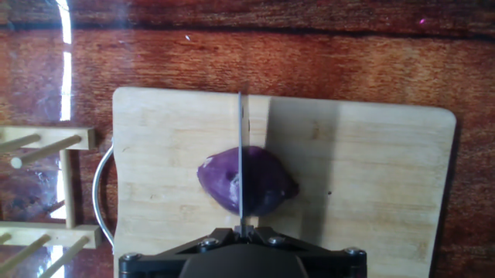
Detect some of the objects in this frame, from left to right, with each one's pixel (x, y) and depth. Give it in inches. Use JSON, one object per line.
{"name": "wooden dish rack", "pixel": [46, 141], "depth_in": 14.2}
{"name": "purple sweet potato", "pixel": [267, 184], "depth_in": 12.8}
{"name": "wooden cutting board", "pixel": [371, 177], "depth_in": 13.7}

